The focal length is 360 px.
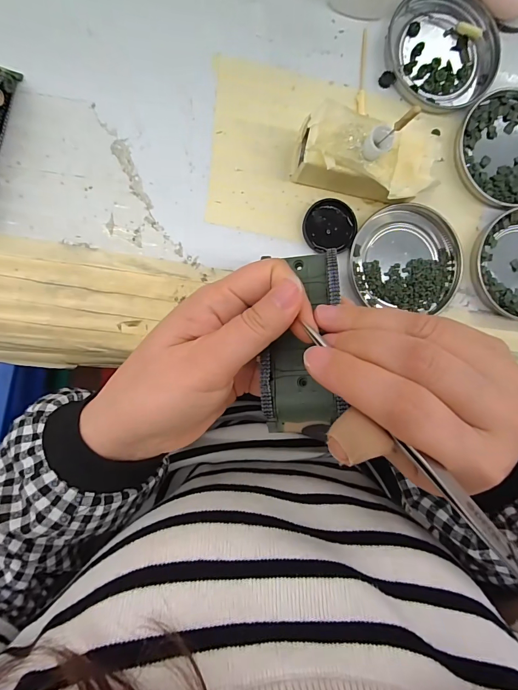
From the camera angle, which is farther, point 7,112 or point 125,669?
point 7,112

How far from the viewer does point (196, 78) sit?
0.728 ft

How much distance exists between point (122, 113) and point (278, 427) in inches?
8.42

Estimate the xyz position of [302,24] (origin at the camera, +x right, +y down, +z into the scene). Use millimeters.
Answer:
(29, -212, 226)

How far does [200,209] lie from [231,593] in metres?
0.211

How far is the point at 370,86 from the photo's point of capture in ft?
0.767

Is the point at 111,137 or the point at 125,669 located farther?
the point at 111,137

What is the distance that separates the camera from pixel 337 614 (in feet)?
0.551

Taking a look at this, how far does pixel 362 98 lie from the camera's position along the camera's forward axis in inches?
9.16

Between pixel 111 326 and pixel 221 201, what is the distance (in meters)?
0.107

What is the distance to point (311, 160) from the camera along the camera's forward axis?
205 millimetres

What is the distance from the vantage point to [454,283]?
24.6 centimetres

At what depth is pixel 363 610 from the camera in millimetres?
168

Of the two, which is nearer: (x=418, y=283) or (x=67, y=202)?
(x=67, y=202)

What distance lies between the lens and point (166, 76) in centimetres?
22.0

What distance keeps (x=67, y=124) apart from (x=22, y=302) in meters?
0.113

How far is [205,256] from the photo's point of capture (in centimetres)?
23.2

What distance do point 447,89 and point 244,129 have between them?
5.77 inches

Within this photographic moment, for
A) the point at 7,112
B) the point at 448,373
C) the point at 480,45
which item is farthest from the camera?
the point at 480,45

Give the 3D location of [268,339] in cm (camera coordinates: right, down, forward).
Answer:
(0.5, -0.3, 16.7)

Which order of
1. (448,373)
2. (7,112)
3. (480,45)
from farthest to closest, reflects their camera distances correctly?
(480,45), (7,112), (448,373)

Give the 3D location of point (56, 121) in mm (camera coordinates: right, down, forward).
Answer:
(-124, -138, 215)

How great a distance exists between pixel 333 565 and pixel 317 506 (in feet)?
0.132
